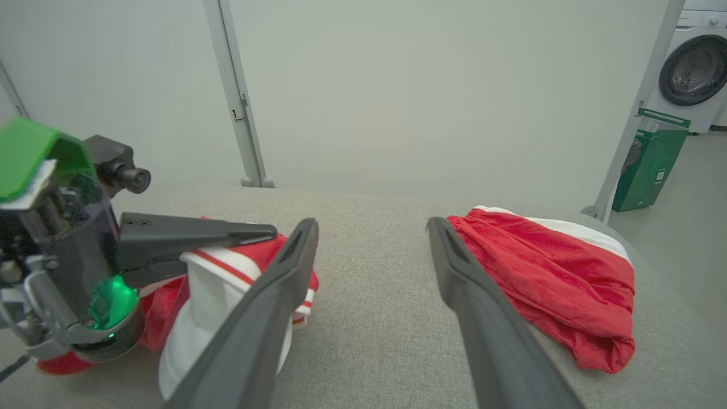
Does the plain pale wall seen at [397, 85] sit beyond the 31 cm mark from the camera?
Yes
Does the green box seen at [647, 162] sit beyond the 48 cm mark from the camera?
Yes
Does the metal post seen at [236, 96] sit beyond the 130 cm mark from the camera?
No
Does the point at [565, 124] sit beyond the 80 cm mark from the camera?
No
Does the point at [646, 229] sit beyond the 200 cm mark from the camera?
No
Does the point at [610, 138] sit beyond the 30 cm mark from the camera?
Yes
